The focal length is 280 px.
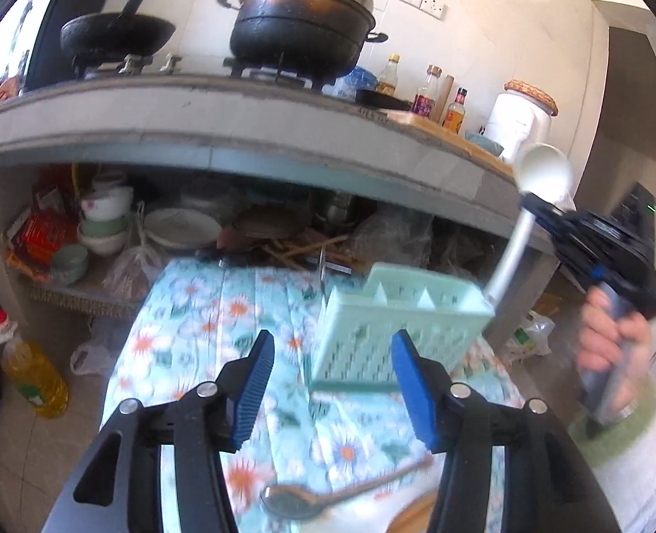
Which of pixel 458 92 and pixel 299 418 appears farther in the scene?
pixel 458 92

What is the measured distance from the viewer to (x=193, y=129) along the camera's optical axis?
0.26m

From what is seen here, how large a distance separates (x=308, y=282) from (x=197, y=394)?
0.39 metres

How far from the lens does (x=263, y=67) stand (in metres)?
0.44

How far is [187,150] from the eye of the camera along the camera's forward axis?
0.30 meters

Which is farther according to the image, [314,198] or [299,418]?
[314,198]

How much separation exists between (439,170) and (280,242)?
0.38 meters

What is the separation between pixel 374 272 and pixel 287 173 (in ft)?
0.58

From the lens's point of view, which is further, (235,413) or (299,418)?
(299,418)

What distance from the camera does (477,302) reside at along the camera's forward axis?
0.29 metres

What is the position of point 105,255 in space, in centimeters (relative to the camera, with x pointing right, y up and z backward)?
(-53.3, 2.8, -50.4)

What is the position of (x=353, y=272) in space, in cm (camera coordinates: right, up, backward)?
(5.0, -1.2, -54.4)

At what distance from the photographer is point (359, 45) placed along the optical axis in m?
0.41

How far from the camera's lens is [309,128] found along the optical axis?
11.12 inches

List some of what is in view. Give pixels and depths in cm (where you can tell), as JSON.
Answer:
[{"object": "floral tablecloth", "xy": [204, 315], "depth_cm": 33.2}, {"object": "oil bottle", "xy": [38, 373]}, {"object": "wok", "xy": [114, 37]}, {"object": "metal spoon", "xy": [303, 501], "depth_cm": 17.8}, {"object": "black pot", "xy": [303, 28]}, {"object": "kitchen counter", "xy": [240, 117], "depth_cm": 26.0}]

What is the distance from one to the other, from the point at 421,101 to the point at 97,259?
945 mm

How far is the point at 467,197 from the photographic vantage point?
0.37m

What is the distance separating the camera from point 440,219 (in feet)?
2.64
